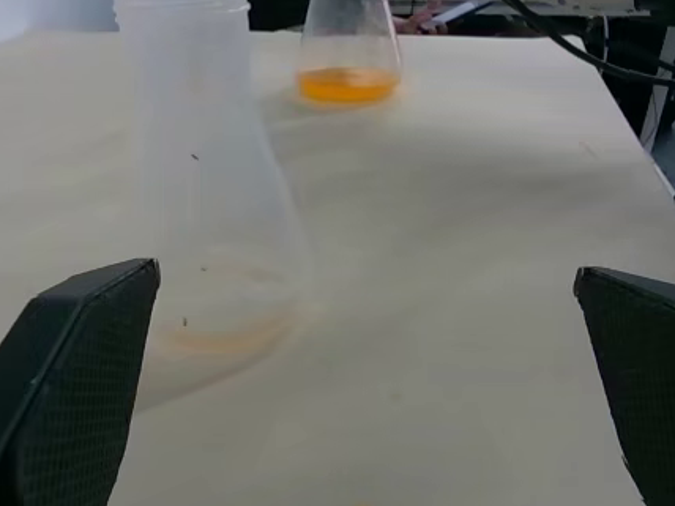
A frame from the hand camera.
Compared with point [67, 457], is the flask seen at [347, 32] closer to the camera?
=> no
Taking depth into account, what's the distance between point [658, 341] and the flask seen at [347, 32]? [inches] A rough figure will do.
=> 17
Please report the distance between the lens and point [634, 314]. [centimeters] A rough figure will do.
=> 9
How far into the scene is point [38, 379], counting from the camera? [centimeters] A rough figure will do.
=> 6
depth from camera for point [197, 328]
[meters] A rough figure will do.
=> 0.24
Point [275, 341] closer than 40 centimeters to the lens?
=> yes
